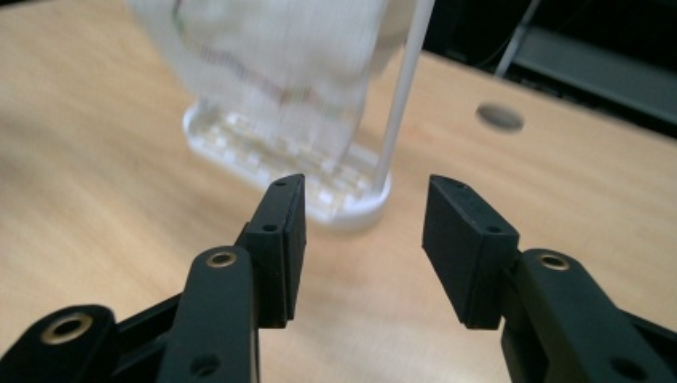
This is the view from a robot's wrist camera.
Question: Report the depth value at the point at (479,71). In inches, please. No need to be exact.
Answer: 73 in

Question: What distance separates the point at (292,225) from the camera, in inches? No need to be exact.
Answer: 3 in

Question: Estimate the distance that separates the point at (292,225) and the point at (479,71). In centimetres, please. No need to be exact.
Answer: 203 cm

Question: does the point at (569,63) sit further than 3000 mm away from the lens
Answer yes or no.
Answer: no

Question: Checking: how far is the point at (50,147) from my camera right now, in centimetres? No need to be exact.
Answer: 26 cm

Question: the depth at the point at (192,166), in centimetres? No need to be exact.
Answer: 26 cm

